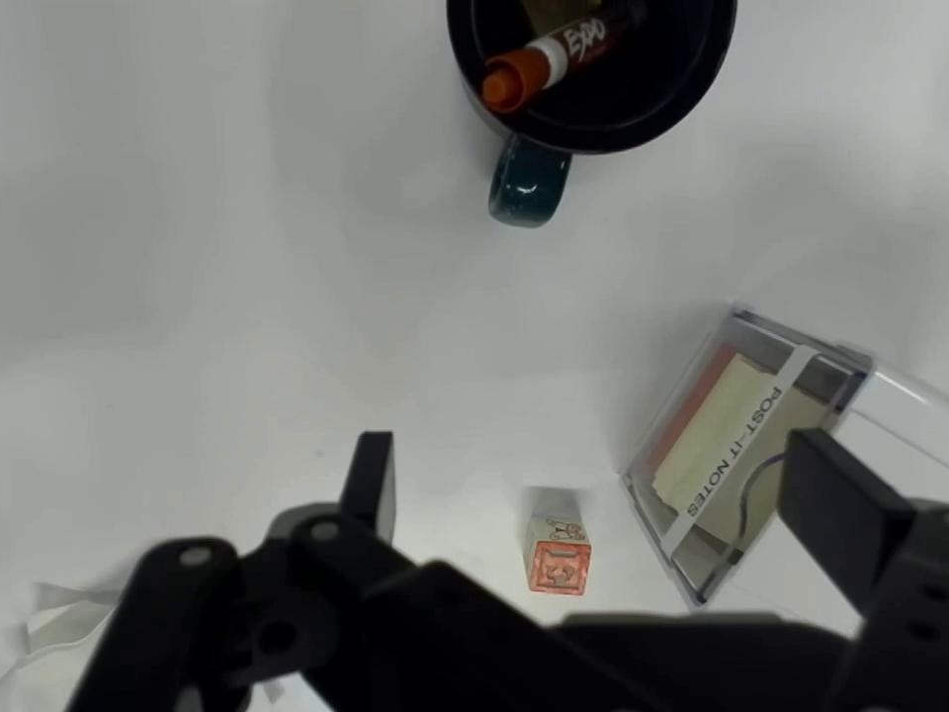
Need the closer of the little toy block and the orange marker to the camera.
The orange marker.
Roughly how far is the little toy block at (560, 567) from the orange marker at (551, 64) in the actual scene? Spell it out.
Two hundred fifty millimetres.
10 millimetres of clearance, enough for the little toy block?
No.
